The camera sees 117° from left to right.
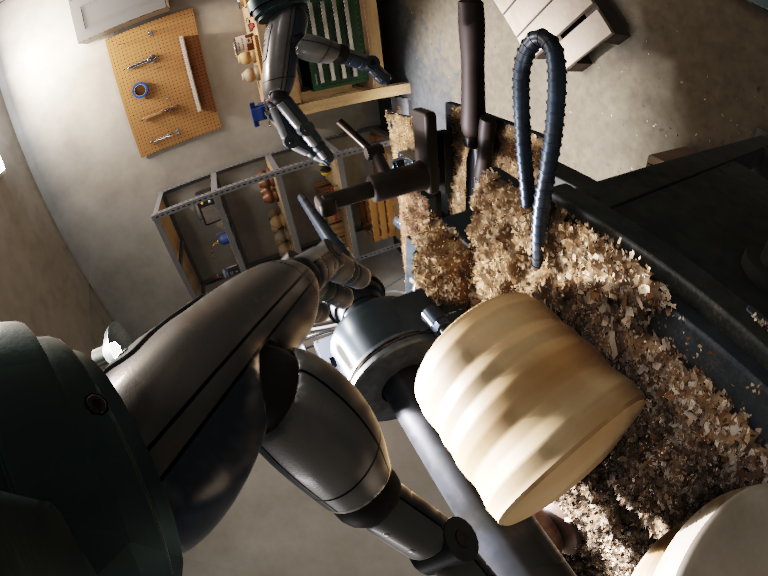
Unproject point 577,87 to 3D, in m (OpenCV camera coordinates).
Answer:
(0.684, -0.709, 1.073)

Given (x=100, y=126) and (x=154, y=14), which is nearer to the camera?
(x=154, y=14)

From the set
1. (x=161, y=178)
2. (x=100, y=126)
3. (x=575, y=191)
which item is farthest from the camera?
(x=161, y=178)

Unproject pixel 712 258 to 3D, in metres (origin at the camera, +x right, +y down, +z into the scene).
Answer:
(0.273, -0.024, 0.227)

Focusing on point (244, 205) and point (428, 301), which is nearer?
point (428, 301)

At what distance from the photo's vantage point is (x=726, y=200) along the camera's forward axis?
297mm

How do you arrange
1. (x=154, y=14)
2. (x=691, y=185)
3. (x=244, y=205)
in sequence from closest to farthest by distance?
(x=691, y=185) → (x=154, y=14) → (x=244, y=205)

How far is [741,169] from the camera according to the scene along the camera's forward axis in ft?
1.204

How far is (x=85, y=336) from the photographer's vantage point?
83.93 inches

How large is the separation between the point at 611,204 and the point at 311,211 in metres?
0.377

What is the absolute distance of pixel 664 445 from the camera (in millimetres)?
165

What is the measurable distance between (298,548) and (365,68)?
2.068 m

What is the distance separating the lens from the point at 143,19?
5.245ft

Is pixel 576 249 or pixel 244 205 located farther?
pixel 244 205

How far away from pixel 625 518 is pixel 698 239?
24.1 centimetres

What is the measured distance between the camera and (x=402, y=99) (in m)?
2.308

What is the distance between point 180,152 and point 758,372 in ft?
9.454

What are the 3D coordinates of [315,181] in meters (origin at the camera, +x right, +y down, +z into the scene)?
(-0.545, -0.848, 2.872)

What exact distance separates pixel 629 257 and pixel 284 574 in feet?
6.823

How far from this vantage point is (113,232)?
233.1 centimetres

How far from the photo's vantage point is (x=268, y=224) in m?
2.909

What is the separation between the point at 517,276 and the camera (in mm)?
253

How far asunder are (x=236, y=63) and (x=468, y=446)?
2.701 meters
